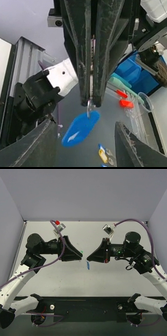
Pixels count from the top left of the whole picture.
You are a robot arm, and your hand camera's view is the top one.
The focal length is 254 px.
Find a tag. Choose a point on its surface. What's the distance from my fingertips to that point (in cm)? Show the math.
Where the fingertips would meet: pixel (84, 125), depth ~ 14.9 cm
Tag: pixel (79, 129), depth ~ 17.9 cm
Forward = object depth - fingertip depth = 17.9 - 14.9 = 3.0 cm
Right of the fingertips ~ -0.4 cm
Down from the fingertips ~ 0.7 cm
Straight-line distance = sqrt(forward**2 + right**2 + down**2) = sqrt(3.0**2 + (-0.4)**2 + 0.7**2) = 3.1 cm
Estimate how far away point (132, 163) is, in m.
0.08
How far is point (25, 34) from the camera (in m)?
0.82
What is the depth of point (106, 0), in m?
0.17
